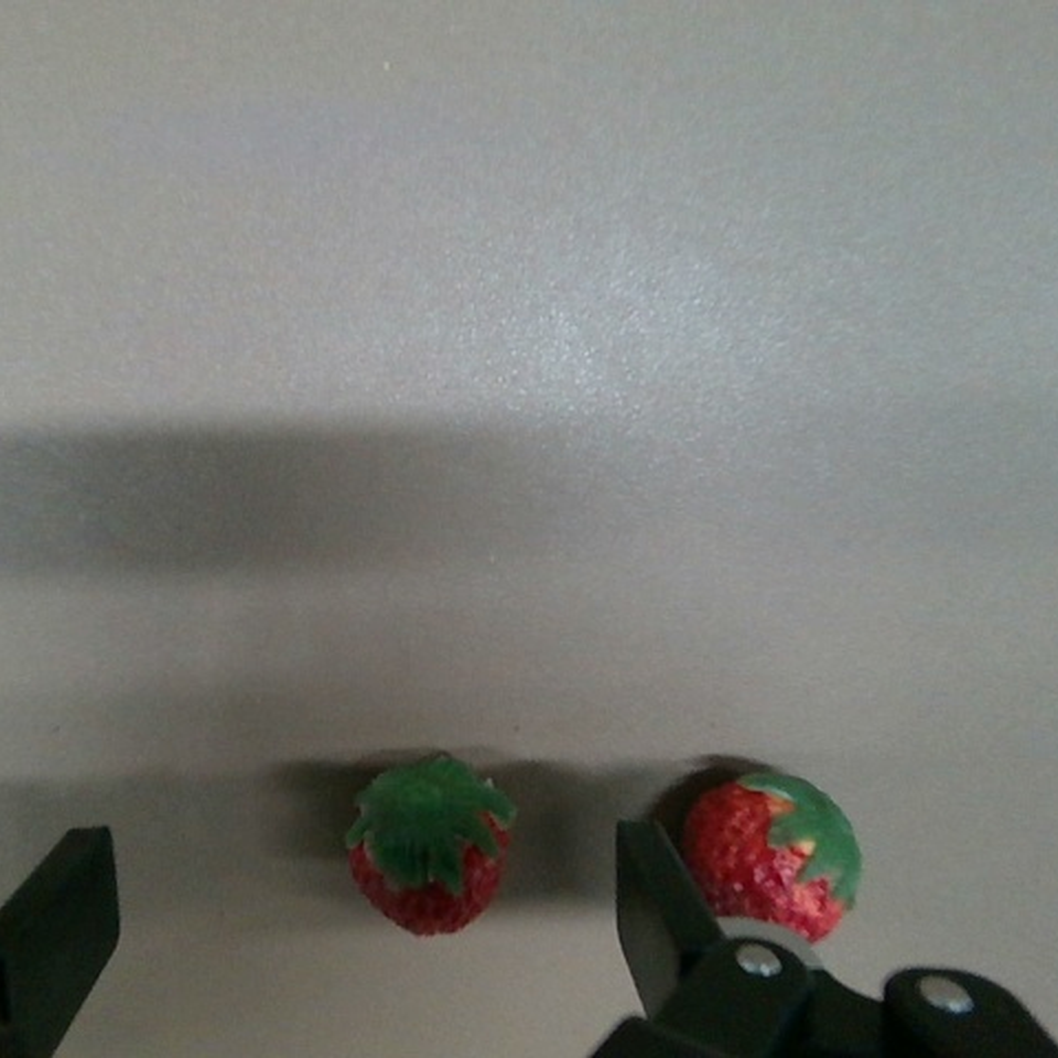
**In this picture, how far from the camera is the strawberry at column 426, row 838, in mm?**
154 millimeters

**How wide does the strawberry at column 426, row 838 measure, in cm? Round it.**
3 centimeters

